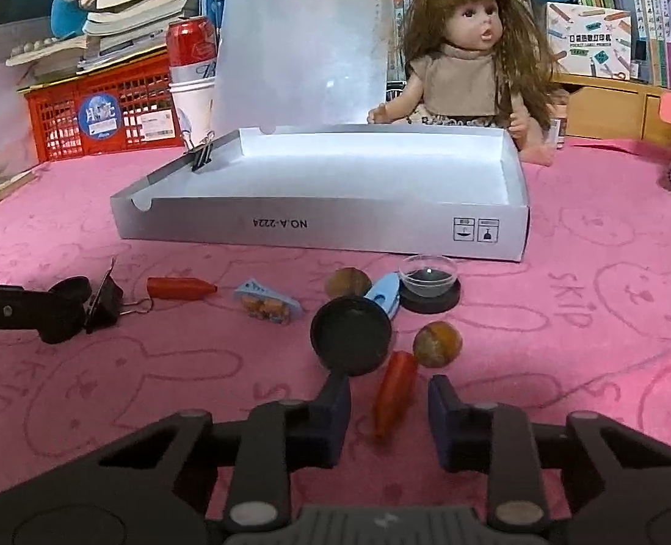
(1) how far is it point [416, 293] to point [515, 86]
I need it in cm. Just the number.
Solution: 34.5
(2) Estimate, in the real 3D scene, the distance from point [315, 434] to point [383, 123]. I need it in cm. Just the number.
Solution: 45.7
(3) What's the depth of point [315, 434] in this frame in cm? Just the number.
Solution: 9.2
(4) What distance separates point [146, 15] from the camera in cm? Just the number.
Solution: 54.7
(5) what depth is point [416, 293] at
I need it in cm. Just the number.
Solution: 22.1
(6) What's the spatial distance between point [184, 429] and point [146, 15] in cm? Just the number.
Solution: 66.4
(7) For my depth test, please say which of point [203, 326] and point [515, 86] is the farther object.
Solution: point [515, 86]
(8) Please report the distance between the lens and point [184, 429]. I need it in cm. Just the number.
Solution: 8.3
